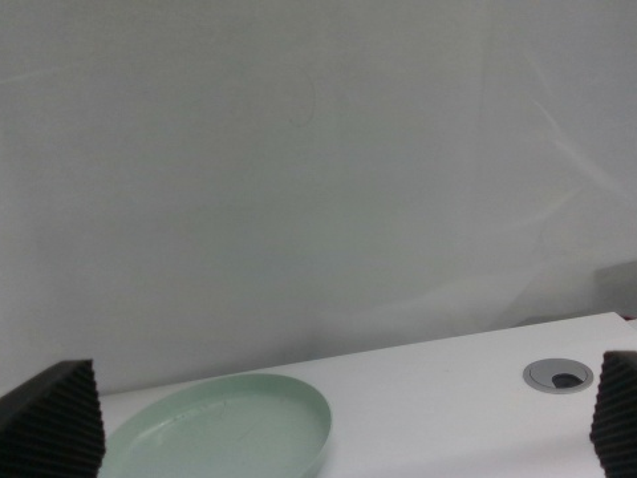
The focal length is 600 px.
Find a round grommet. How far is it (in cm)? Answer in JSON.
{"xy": [559, 375], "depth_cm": 51.3}
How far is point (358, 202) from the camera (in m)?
0.596
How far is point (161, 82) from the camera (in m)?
0.545
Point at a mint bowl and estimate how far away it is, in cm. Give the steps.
Pixel: (222, 428)
Edge pixels: (121, 425), (331, 425)
Size in the image = 331 - 121 = 210 px
Physical size ≈ 18.1 cm
Distance = focal length · physical size / size in the image = 600 · 18.1 / 210 = 51.7 cm
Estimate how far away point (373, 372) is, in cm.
56.7
